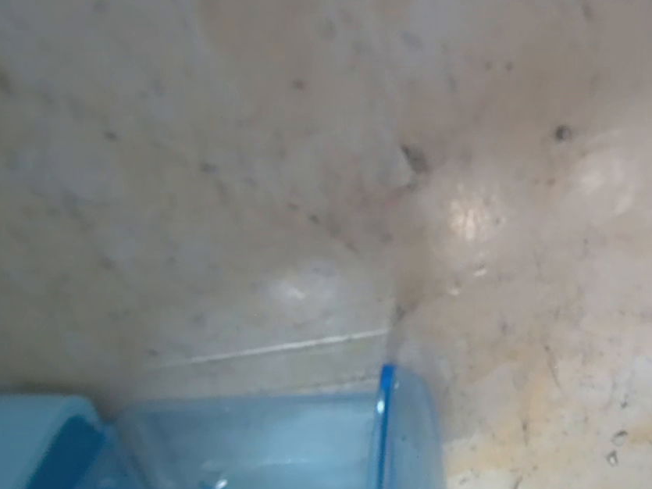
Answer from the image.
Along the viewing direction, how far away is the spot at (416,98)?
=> approx. 0.063 meters
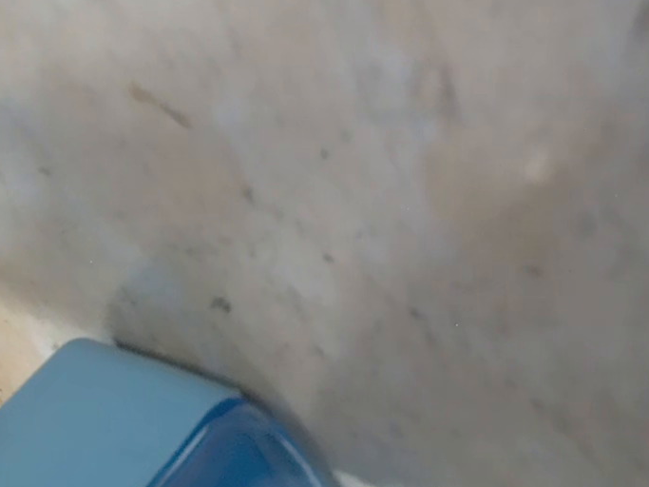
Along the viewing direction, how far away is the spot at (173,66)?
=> approx. 0.065 meters
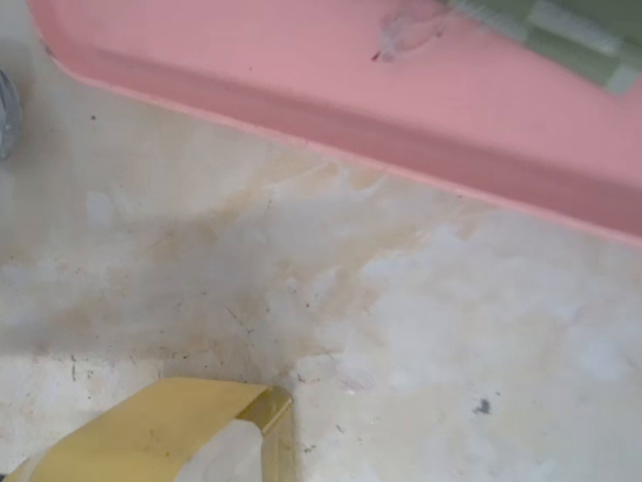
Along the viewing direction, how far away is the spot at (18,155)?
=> approx. 0.247 meters
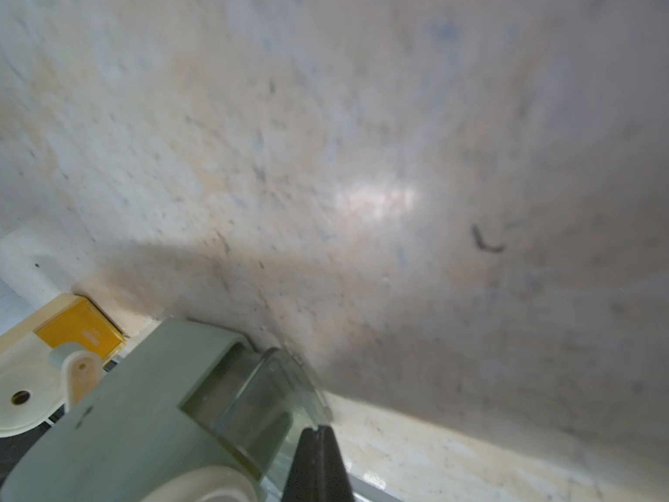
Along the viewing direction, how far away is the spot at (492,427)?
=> approx. 0.070 meters
